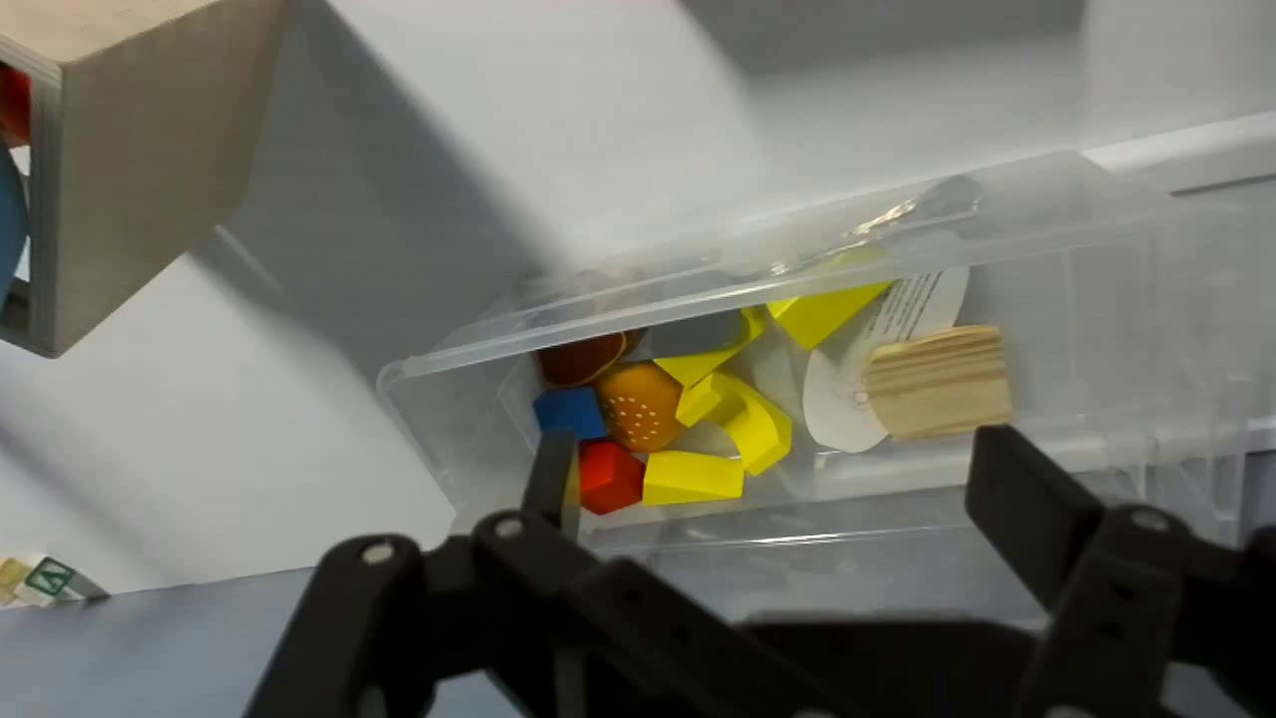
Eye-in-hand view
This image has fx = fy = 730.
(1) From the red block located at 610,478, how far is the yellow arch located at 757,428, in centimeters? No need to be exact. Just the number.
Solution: 9
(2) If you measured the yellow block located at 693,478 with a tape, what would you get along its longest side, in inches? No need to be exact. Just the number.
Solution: 2
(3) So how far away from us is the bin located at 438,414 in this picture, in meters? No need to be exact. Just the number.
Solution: 0.35
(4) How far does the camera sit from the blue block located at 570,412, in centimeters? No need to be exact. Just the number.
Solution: 40
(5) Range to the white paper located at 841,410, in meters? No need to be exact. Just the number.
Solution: 0.42
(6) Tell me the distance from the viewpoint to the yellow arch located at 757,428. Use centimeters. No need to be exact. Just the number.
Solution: 40
